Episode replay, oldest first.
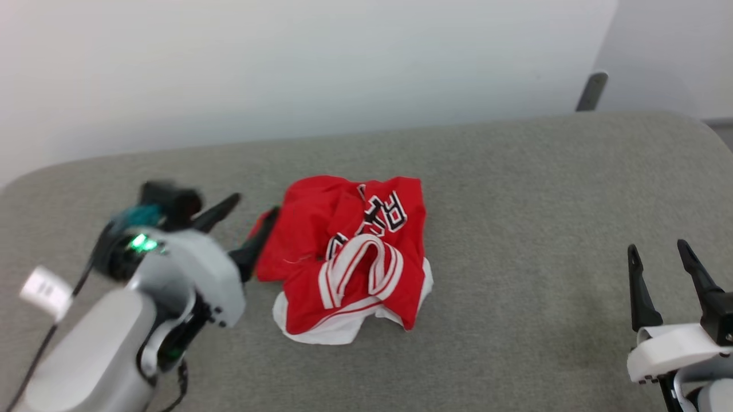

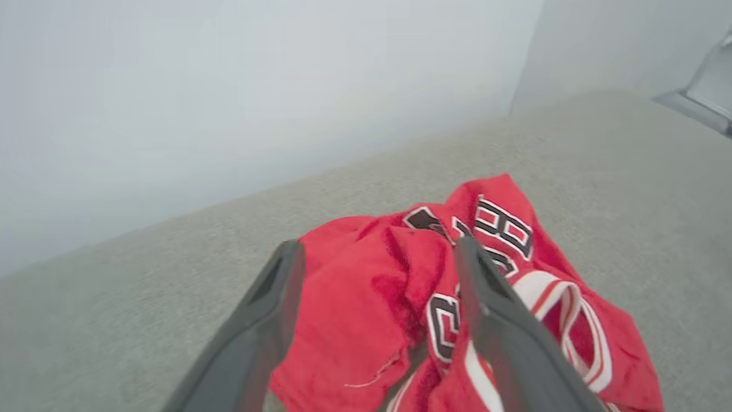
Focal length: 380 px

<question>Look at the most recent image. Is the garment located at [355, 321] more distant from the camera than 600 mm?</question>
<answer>nope</answer>
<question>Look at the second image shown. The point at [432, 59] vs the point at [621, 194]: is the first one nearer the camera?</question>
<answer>nope</answer>
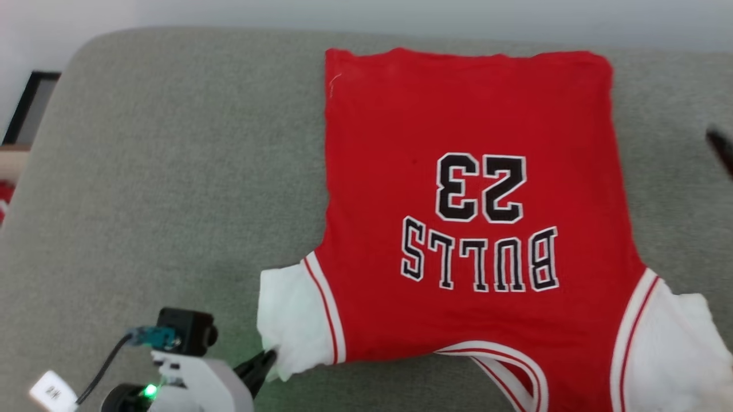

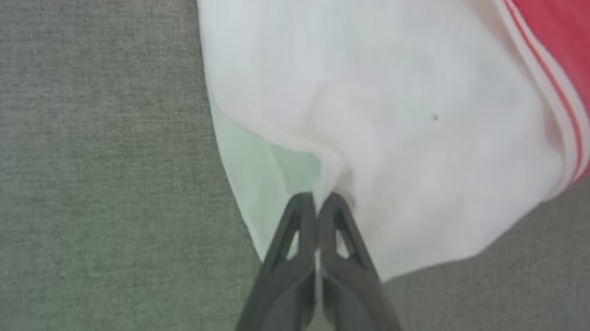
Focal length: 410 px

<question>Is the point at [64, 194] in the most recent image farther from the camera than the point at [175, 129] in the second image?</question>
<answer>nope</answer>
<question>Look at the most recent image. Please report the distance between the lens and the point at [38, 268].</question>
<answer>approx. 134 mm</answer>
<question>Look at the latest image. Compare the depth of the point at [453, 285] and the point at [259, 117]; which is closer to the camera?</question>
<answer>the point at [259, 117]</answer>
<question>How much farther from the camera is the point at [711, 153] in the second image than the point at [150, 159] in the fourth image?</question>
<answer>309 mm</answer>
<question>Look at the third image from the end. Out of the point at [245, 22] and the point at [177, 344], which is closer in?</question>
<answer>the point at [177, 344]</answer>
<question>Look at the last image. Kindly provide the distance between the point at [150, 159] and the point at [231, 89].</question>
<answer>approx. 35 mm</answer>
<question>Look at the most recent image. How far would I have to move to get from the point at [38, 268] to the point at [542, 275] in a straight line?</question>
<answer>approx. 193 mm</answer>
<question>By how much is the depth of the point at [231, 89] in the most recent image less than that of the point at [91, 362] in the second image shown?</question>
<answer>133 mm</answer>
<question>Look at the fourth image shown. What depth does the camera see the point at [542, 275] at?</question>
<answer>approx. 175 mm</answer>
